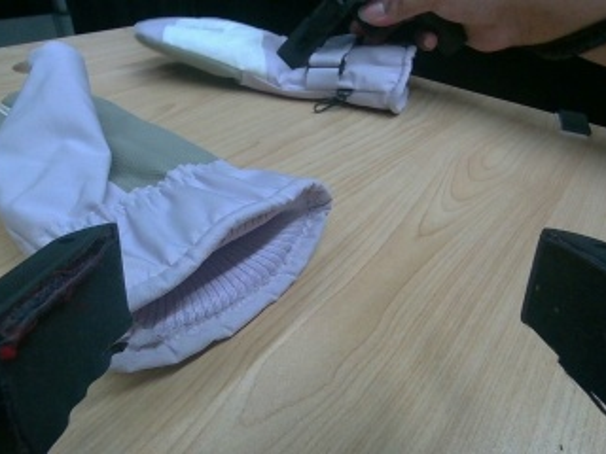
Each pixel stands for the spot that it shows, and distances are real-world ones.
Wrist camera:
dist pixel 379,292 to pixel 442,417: 2.2 inches
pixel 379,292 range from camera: 7.0 inches
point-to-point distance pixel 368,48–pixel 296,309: 10.1 inches
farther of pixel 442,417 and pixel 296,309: pixel 296,309
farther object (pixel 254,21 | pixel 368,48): pixel 254,21
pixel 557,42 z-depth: 12.0 inches
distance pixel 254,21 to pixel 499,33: 13.1 inches
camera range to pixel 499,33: 12.5 inches
